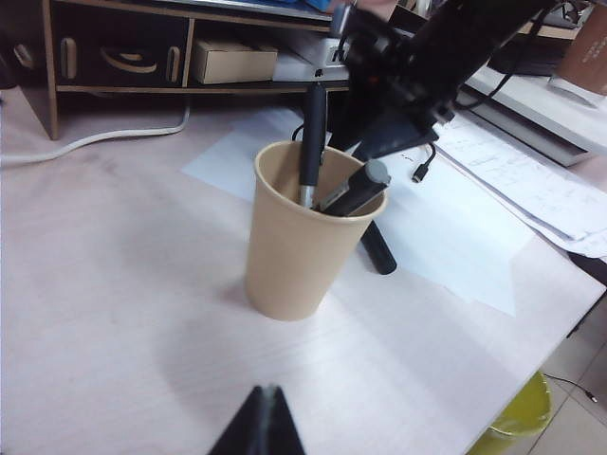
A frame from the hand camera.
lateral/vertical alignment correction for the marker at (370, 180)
0.035 m to the right; 0.004 m up.
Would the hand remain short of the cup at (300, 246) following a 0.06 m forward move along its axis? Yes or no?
Yes.
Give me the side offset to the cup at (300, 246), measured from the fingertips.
0.002 m to the right.
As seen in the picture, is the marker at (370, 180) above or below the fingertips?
Above.
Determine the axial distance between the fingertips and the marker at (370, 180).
0.117 m.
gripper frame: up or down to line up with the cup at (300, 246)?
Down.
